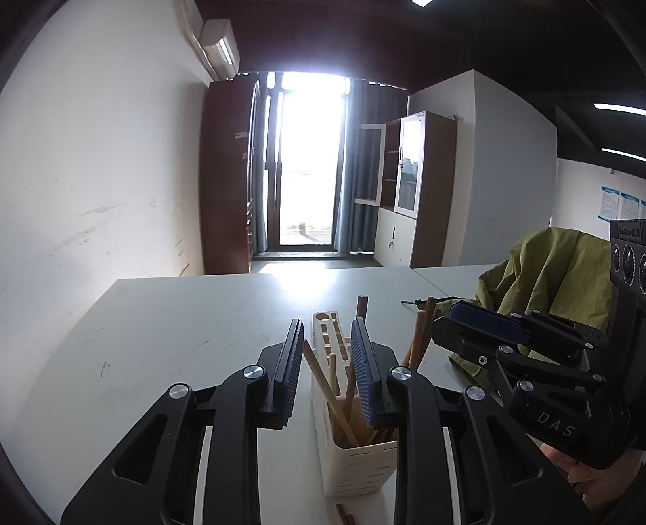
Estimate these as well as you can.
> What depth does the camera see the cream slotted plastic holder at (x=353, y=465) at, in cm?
~16.7 cm
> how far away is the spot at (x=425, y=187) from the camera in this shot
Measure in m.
~2.112 m
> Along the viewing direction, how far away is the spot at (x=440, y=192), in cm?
~215.8 cm
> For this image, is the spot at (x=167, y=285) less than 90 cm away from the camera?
Yes
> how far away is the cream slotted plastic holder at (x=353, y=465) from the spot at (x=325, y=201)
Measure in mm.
~3303 mm
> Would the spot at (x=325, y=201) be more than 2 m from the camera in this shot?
Yes
